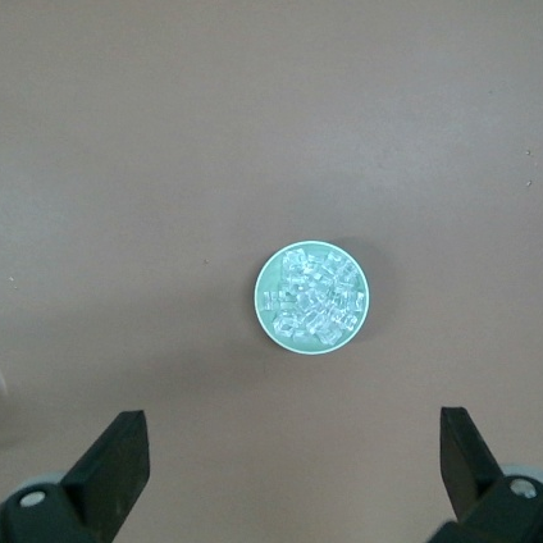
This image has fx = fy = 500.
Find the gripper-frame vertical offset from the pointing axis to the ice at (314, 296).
Down: 59 mm
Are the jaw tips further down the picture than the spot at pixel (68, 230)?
Yes
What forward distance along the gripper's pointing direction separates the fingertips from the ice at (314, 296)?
Approx. 423 mm
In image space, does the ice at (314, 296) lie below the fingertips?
No
